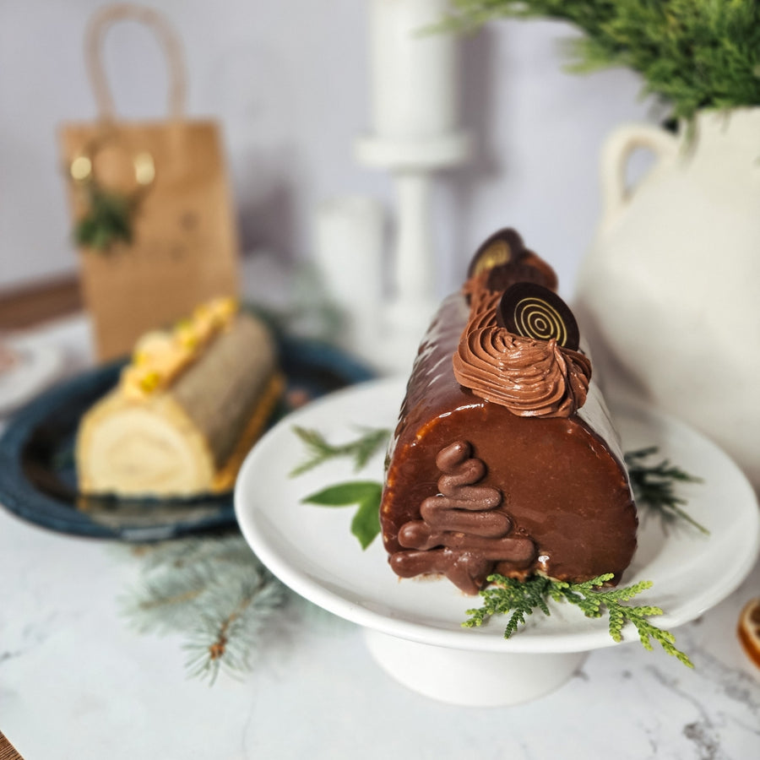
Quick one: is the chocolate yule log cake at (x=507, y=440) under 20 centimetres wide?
yes
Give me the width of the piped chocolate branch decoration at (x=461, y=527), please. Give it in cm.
5.0 centimetres or so.
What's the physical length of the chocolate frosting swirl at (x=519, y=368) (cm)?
It's 4.7 centimetres long.
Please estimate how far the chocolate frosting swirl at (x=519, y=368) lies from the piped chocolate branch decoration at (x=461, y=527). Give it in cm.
Somewhere around 6.2 centimetres.
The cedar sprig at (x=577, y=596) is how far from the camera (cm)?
39.5 centimetres or so.
